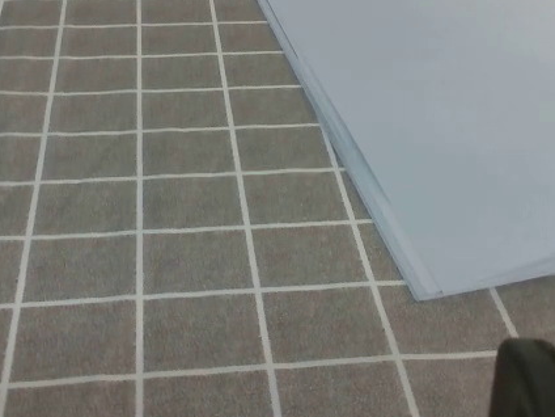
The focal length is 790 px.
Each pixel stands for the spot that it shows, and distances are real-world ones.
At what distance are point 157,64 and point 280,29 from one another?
0.298 ft

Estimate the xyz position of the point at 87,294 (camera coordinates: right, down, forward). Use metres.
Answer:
(-0.084, 0.038, 0.347)

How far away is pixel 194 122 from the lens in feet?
1.48

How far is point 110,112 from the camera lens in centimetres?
45.6

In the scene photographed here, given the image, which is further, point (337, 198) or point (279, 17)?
point (279, 17)

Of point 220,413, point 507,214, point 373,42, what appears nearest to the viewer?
point 220,413

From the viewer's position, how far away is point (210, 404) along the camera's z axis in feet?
1.00

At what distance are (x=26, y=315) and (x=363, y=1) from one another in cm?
31.9

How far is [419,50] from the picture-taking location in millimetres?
484

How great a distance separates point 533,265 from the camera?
1.170 ft

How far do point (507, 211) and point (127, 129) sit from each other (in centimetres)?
20.9

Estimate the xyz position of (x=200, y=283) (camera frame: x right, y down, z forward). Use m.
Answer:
(-0.034, 0.034, 0.353)

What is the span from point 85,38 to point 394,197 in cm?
24.9

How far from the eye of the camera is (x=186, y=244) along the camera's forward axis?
0.37 meters

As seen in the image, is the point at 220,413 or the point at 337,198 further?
the point at 337,198

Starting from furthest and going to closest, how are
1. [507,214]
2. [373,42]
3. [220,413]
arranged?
[373,42]
[507,214]
[220,413]

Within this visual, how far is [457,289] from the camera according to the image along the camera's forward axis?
352 millimetres

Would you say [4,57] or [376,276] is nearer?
[376,276]

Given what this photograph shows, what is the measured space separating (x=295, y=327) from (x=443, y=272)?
7.4 cm

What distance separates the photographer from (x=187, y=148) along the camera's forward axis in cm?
43.1

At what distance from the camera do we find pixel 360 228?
382 millimetres

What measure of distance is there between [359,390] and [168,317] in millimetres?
86

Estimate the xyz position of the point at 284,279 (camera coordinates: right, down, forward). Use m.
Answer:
(0.003, 0.032, 0.356)
